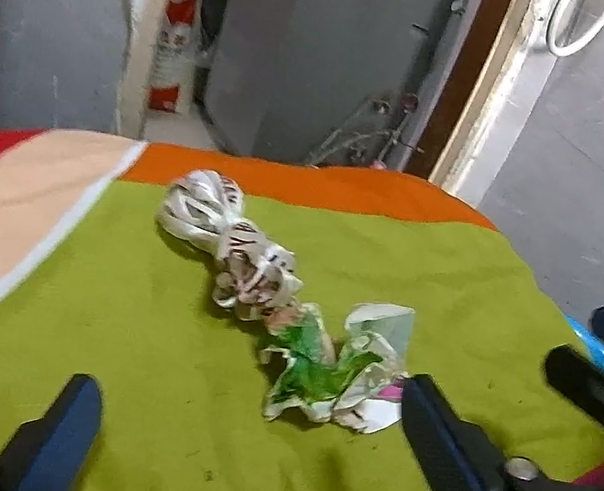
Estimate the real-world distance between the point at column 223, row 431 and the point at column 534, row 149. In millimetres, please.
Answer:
974 mm
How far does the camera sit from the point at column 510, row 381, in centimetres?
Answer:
20.5 cm
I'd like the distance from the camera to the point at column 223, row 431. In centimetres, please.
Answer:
14.3 cm
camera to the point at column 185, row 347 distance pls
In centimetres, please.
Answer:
16.7 cm
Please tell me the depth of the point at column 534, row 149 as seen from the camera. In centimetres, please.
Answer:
87.0 cm
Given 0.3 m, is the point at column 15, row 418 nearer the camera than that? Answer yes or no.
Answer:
yes
